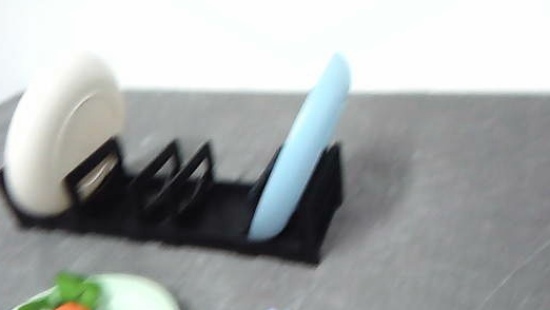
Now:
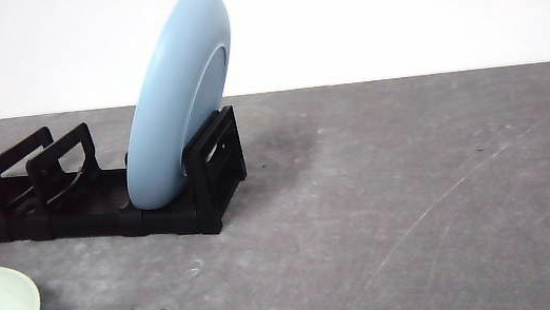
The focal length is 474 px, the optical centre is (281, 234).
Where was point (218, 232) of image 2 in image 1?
[316, 264]
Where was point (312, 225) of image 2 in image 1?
[401, 272]
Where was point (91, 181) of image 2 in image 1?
[207, 190]
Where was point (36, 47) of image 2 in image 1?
[154, 29]
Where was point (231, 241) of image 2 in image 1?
[328, 278]
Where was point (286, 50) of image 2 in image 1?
[391, 54]
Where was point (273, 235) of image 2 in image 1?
[365, 278]
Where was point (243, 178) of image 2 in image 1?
[340, 206]
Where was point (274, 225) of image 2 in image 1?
[367, 266]
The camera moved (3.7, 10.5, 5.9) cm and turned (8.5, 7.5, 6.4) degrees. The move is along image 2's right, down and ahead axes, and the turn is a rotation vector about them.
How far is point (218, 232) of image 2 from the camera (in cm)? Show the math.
In image 1: (316, 264)
Lens distortion: small
With the camera's turn undone = (316, 264) rotated by (-8.5, -7.5, -6.4) degrees = (261, 335)
Shift in y = 335 - 232 = 103 px
Pixels from centre = 335 - 234 = 101 px
Depth = (focal length × move down - pixels from centre × move ahead) / shift = (474 × 10.5 - 101 × 5.9) / 103 = (4977 - 595.9) / 103 = 4381.1 / 103 = 42.5 cm
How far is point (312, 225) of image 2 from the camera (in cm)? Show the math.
In image 1: (401, 272)
Lens distortion: small
With the camera's turn undone = (401, 272) rotated by (-8.5, -7.5, -6.4) degrees = (346, 332)
Shift in y = 332 - 225 = 107 px
Pixels from centre = 332 - 234 = 98 px
Depth = (focal length × move down - pixels from centre × move ahead) / shift = (474 × 10.5 - 98 × 5.9) / 107 = (4977 - 578.2) / 107 = 4398.8 / 107 = 41.1 cm
